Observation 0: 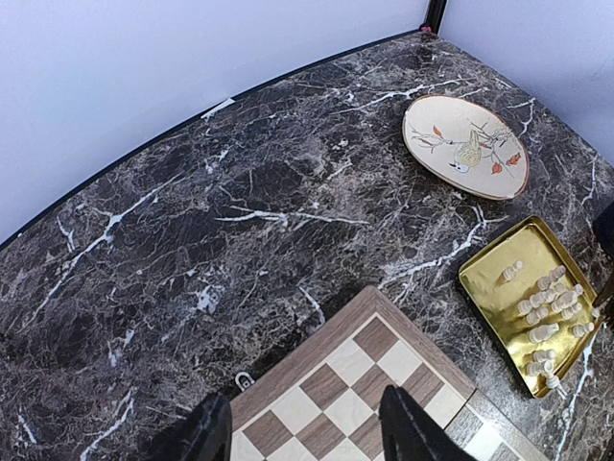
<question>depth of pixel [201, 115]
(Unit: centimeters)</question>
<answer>46.9</answer>
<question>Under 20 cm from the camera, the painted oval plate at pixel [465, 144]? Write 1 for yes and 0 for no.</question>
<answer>0</answer>
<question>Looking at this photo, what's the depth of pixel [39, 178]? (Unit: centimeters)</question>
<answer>34.8</answer>
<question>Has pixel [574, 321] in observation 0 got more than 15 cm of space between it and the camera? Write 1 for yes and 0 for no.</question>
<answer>1</answer>
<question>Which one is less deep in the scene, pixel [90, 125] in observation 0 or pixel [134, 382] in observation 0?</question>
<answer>pixel [134, 382] in observation 0</answer>
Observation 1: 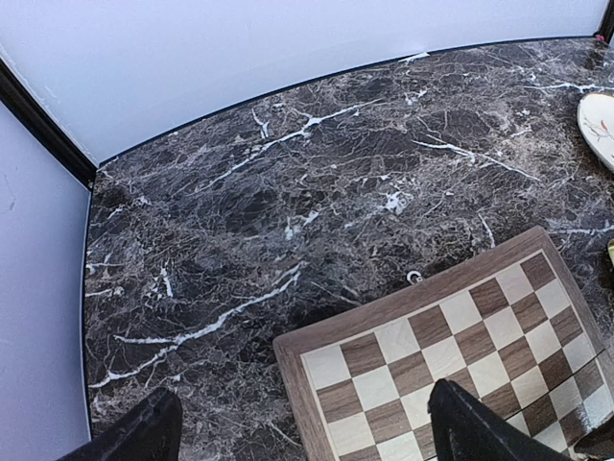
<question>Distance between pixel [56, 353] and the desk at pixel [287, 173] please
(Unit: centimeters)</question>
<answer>37.4</answer>
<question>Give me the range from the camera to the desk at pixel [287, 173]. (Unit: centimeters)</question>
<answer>38.8</answer>
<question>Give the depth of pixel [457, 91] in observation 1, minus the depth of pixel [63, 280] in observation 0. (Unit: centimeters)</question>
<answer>9.0</answer>
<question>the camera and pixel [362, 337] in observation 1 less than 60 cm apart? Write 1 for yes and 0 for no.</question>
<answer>1</answer>
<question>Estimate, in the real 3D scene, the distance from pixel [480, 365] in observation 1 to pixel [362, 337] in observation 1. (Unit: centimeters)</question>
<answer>10.5</answer>
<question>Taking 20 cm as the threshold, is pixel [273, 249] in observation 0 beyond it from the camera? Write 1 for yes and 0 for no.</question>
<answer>1</answer>
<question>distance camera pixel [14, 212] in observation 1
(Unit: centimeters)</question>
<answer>32.5</answer>
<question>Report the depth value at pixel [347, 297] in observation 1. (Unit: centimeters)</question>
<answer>30.6</answer>
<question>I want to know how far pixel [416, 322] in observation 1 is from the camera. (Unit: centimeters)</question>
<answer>25.8</answer>
